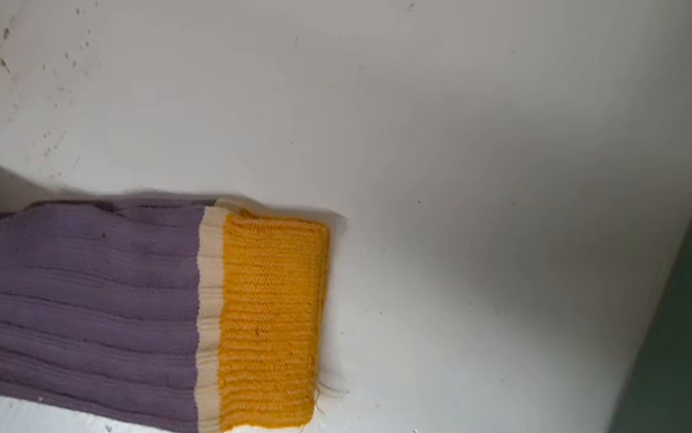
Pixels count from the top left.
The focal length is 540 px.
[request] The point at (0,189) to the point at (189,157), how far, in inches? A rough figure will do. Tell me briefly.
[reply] It comes to 4 inches.
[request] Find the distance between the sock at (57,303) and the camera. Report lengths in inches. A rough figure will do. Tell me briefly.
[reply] I'd say 9 inches.
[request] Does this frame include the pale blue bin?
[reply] no
